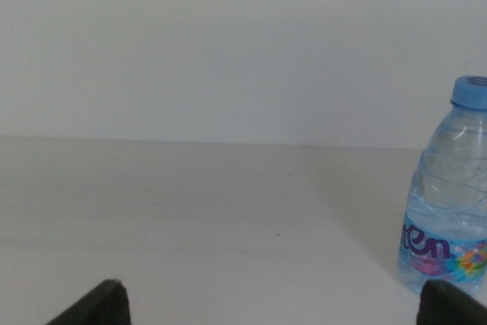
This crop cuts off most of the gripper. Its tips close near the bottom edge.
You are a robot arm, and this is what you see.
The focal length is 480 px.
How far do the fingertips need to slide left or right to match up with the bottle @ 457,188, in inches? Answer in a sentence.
In the left-right direction, the bottle @ 457,188 is displaced from the claw by 5.2 in right.
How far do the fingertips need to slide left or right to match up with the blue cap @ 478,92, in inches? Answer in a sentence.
In the left-right direction, the blue cap @ 478,92 is displaced from the claw by 5.3 in right.
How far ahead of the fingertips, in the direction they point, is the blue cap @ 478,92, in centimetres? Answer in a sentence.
To be level with the blue cap @ 478,92, the gripper must still advance 20.5 cm.
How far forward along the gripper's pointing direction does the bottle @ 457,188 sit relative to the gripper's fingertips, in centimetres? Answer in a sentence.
Projected onto the approach axis, the distance from the fingertips to the bottle @ 457,188 comes to 20.5 cm.
